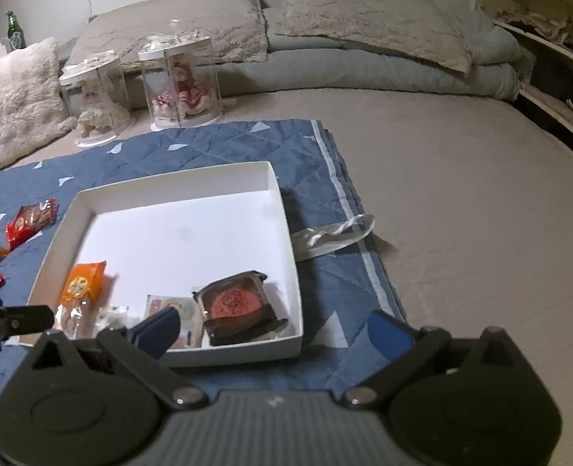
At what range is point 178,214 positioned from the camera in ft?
1.33

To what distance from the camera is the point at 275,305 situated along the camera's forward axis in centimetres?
30.1

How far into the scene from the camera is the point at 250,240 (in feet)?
1.21

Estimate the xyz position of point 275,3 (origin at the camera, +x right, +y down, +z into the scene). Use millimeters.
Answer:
(-32, -873, 856)

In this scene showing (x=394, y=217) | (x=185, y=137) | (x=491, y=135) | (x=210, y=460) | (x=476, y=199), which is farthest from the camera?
(x=491, y=135)

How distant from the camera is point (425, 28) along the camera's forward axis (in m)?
0.73

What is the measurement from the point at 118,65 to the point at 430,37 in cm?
96.4

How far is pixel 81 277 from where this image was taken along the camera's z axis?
0.29 m

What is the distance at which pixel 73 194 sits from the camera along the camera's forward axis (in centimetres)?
44.8

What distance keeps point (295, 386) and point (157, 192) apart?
0.34m

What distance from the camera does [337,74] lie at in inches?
31.50

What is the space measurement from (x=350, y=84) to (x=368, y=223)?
26.32 inches

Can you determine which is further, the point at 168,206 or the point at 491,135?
the point at 491,135

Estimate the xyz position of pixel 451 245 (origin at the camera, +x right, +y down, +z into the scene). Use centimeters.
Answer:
(24.1, 1.6, 37.7)

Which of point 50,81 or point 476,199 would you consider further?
point 50,81

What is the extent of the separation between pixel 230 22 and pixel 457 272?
2.872 ft

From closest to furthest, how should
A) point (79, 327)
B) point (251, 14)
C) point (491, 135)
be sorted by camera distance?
point (79, 327)
point (491, 135)
point (251, 14)

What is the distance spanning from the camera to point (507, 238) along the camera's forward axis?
386 mm

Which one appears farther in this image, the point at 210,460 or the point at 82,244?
the point at 82,244

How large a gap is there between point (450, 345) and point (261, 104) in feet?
2.54

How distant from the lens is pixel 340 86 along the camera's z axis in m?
0.83

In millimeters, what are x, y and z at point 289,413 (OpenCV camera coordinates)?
(1, 36, 51)

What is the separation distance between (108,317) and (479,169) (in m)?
0.71
